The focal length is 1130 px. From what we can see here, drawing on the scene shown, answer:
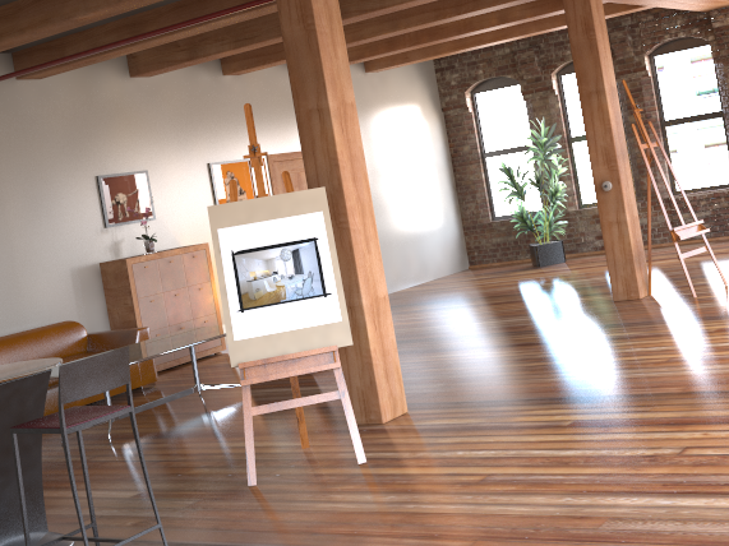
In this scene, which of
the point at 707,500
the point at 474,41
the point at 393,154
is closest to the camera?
the point at 707,500

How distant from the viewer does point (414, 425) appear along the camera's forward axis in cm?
717

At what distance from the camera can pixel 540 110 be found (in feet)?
54.0

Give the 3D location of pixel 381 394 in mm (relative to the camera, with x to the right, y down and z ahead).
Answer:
(112, 779, 7380)

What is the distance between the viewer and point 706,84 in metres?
15.1

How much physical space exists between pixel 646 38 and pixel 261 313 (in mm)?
10428

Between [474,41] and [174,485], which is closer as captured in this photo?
[174,485]

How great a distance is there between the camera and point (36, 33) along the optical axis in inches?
349

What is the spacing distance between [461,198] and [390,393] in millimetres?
10337

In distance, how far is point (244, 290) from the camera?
6585mm

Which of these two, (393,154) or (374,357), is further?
(393,154)

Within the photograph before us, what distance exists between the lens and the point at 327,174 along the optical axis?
7312 mm

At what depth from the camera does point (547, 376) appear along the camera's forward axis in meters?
7.93

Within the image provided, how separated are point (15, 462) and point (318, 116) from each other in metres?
2.99

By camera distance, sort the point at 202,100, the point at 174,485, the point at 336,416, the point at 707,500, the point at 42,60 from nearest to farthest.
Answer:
1. the point at 707,500
2. the point at 174,485
3. the point at 336,416
4. the point at 42,60
5. the point at 202,100

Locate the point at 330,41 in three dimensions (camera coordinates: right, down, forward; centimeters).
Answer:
(-22, -150, 728)

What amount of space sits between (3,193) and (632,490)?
7.74m

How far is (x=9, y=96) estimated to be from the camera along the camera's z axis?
11.1 meters

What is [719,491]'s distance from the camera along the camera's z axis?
4783mm

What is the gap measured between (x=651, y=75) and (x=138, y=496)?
36.3 ft

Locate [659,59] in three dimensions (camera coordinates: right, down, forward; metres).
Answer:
(4.14, -2.99, 15.46)

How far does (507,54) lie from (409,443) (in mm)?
10915

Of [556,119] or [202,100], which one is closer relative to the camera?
[202,100]
